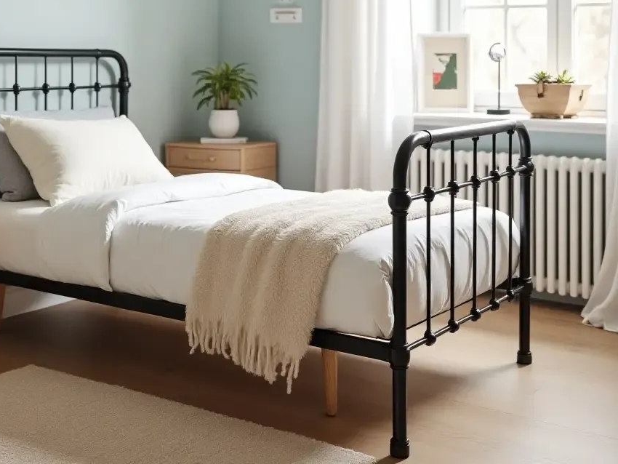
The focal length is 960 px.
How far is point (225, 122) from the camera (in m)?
4.656
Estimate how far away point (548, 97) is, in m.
4.105
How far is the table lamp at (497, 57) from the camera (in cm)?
424.2
